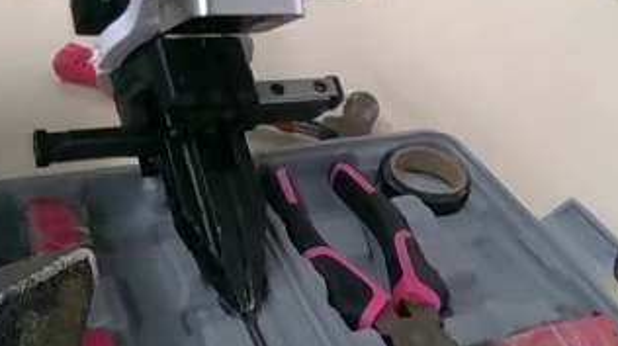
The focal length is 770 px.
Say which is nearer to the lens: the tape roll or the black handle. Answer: The black handle.
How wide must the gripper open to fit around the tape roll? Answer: 0.041 m.
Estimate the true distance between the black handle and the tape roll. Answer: 0.154 m.
